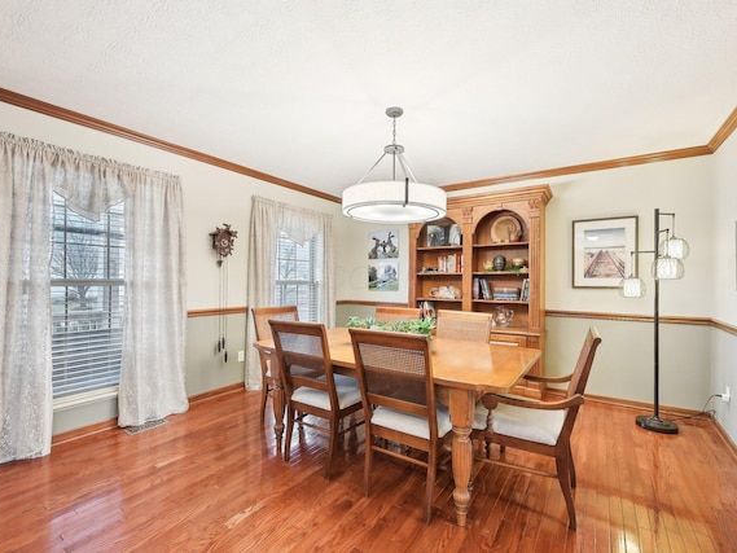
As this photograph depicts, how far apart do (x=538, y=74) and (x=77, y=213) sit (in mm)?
3300

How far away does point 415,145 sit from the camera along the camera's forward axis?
10.5ft

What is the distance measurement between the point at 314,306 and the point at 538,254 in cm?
285

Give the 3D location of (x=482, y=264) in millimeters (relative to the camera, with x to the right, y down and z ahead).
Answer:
(1362, -137, 4218)

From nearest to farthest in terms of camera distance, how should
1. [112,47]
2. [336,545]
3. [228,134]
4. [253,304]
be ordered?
[336,545] → [112,47] → [228,134] → [253,304]

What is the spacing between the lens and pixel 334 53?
76.4 inches

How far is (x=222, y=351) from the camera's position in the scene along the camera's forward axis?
3802 mm

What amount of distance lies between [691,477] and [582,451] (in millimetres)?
595

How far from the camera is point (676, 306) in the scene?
3.19 metres

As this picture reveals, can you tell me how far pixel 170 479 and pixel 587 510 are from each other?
2396 millimetres

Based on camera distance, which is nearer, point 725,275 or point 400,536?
point 400,536

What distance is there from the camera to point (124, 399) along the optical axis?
3004 millimetres

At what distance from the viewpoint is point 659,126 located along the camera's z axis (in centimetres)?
268

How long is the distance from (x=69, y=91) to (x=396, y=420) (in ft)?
9.70

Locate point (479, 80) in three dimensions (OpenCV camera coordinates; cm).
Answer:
(67, -118, 214)

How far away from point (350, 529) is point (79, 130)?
10.8 ft

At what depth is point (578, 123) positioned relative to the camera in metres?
2.66

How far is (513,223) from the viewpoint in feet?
13.2

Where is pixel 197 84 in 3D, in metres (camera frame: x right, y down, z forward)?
(-1.07, -1.21, 2.33)

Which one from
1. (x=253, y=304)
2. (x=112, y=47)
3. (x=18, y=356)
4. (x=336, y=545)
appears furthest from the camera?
(x=253, y=304)

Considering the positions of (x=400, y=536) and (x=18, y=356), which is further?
(x=18, y=356)

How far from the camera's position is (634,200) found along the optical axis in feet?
11.1

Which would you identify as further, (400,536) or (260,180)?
(260,180)
